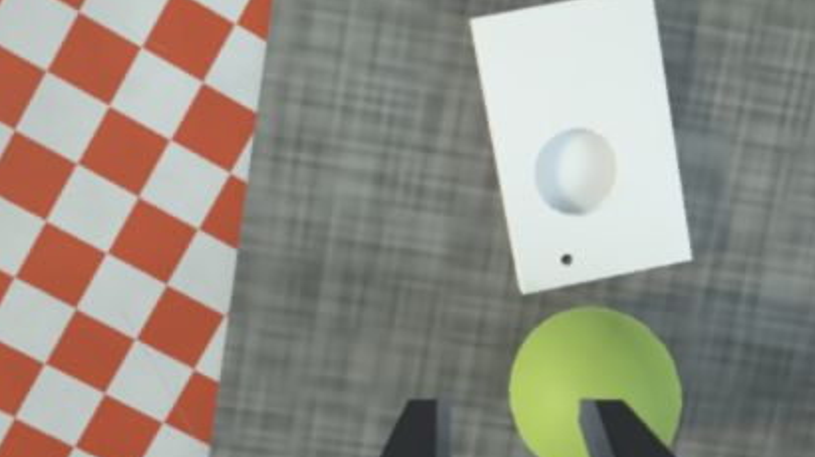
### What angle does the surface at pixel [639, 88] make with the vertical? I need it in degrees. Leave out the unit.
90

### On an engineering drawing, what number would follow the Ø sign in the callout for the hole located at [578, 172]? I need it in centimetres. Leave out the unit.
3.1

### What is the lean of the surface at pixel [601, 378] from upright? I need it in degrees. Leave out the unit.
55

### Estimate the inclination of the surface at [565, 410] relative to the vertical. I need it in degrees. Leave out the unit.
55

